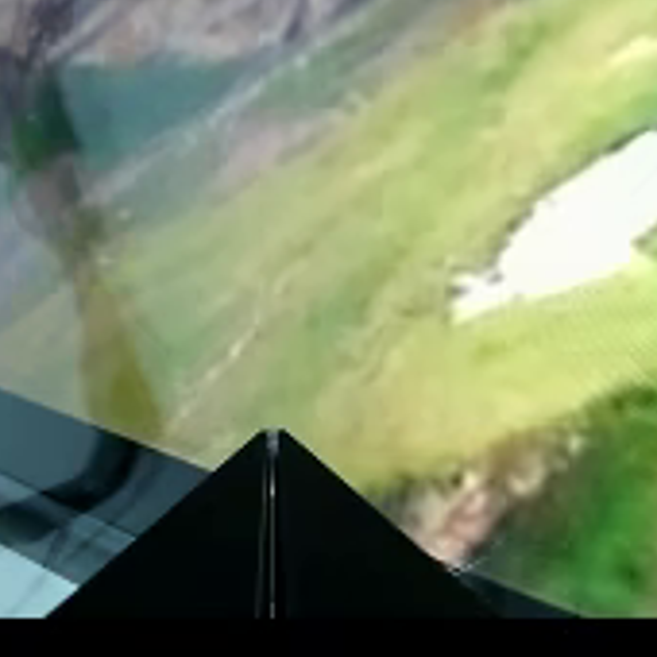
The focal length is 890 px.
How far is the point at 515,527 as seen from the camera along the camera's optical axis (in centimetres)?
33.1

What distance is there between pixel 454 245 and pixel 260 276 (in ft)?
0.30

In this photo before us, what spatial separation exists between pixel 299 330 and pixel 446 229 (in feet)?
0.25

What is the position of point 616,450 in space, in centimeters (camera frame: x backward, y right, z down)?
(-31.5, 9.9, 4.2)

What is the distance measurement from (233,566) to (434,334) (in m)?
0.23

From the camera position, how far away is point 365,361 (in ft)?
1.20

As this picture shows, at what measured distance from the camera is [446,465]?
34.5 centimetres

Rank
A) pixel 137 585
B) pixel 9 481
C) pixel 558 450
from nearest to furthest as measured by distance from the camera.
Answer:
pixel 137 585, pixel 558 450, pixel 9 481

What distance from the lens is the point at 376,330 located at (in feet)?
1.19

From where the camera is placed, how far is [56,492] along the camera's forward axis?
462mm

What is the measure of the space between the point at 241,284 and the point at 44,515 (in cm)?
17.9

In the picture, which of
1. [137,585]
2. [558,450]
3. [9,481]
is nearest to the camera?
[137,585]

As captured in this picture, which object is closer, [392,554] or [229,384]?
[392,554]

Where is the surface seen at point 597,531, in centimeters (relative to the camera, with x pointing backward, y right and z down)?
(-31.7, 9.4, 7.1)

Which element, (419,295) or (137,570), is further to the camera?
(419,295)

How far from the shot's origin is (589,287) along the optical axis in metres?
0.32

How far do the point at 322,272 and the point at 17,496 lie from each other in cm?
22.9

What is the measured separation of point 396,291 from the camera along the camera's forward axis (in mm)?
359

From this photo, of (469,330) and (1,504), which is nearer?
(469,330)

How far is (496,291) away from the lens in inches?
13.31

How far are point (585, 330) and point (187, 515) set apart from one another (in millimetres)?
209

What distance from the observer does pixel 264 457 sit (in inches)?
7.06

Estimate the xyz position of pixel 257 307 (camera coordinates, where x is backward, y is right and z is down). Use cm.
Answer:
(-39.4, -3.2, -0.9)
